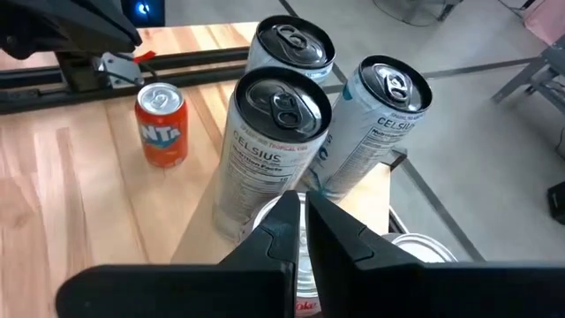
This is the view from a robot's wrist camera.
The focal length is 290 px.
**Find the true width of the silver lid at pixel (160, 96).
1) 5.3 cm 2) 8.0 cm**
1)

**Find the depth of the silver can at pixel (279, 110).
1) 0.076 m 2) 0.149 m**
2)

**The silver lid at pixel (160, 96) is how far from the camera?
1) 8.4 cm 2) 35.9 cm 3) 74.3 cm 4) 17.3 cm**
2)

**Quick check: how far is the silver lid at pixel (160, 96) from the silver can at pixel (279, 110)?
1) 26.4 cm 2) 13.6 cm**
1)

